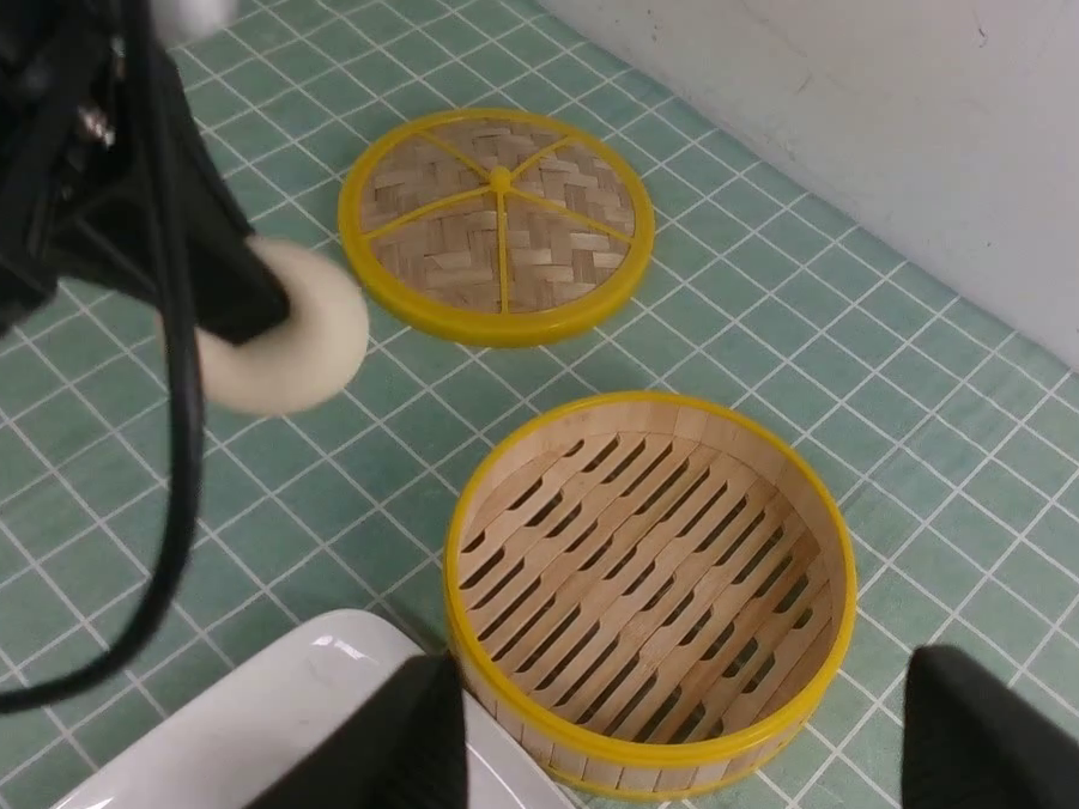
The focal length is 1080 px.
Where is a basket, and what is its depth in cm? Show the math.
Position in the image: (648, 585)
Edges: (509, 437), (789, 744)
Size in pixels = sqrt((789 - 509)**2 + (744 - 437)**2) = 416 px
True size ~ 22.8 cm
Distance from the camera = focal length * true size / size in pixels = 1080 * 22.8 / 416 = 59.2 cm
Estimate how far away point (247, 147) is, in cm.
81.7
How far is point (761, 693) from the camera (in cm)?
58.5
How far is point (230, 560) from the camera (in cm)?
62.4
